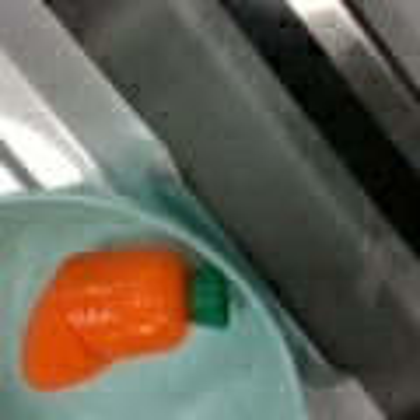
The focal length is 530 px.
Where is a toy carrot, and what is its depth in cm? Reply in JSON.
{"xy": [113, 309], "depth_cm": 15.8}
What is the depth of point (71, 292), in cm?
16.0
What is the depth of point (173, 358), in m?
0.195
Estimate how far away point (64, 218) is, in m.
0.174
